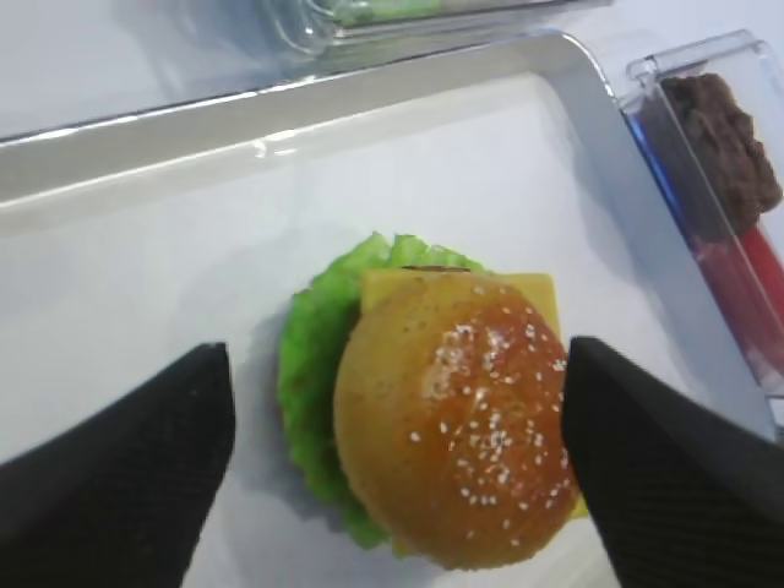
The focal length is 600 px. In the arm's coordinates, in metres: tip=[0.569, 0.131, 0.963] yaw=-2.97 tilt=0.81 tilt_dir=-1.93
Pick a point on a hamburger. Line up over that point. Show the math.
Hamburger: pixel (451, 418)
Spot straight below the gripper: (246, 427)
Error right in the image ≈ 0.035 m
Error up in the image ≈ 0.000 m
Image right, in the arm's axes = (cos(yaw), sin(yaw)) = (cos(-2.97), sin(-2.97)) = (-0.985, -0.171)
Image up, in the arm's axes = (-sin(yaw), cos(yaw)) = (0.171, -0.985)
Move = error right * image right + error up * image up = 0.035 * (-0.985, -0.171) + 0.000 * (0.171, -0.985) = (-0.034, -0.006) m
Goal = tip + move = (0.569, 0.131) + (-0.034, -0.006) = (0.535, 0.125) m
Distance to move = sqrt((-0.034)^2 + (-0.006)^2) = 0.035 m
Lined up before the move (within 0.02 m)? 0.035 >= 0.02, so no
